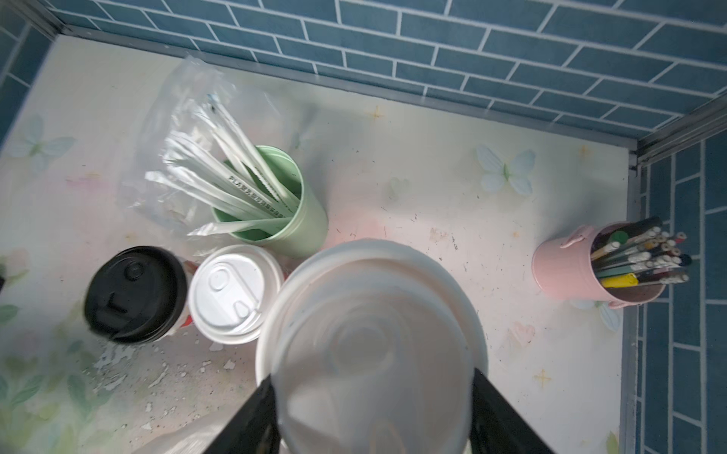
> Which one is farther, camera-wise: the spot at (207, 395) or the spot at (308, 57)?
1. the spot at (308, 57)
2. the spot at (207, 395)
1.
> What's the depth of the spot at (508, 258) in this frame?
1. 0.199 m
2. 0.432 m
2.
> I'd like the distance from the camera to the spot at (113, 59).
1. 0.816 m
2. 0.305 m
3. 0.499 m
3.
> please estimate depth for the spot at (322, 240)
1. 0.429 m
2. 0.752 m
1.
> Which would the camera see as farther away: the spot at (482, 358) or the spot at (291, 73)?
1. the spot at (482, 358)
2. the spot at (291, 73)
2.
